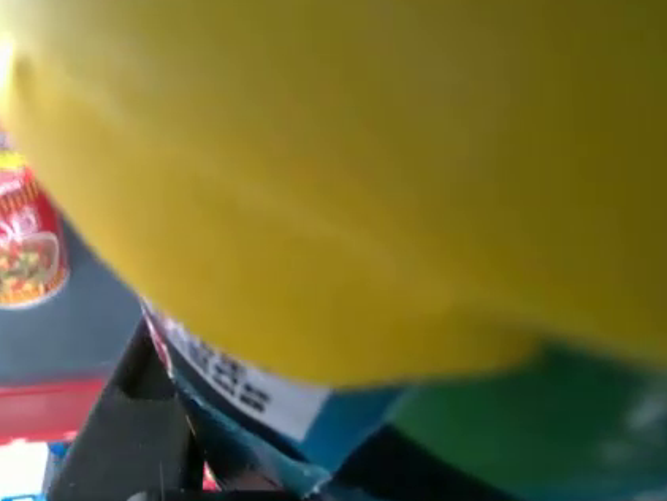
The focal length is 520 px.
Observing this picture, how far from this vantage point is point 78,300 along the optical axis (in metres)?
0.34

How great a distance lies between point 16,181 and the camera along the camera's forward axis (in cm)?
27.9

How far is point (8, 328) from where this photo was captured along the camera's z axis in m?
0.32

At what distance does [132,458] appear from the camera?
69mm

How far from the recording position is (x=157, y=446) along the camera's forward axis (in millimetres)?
71

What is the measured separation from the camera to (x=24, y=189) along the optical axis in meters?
0.28

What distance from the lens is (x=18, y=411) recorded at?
0.970ft

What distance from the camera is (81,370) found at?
0.30 m

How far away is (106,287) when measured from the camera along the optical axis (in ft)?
1.17
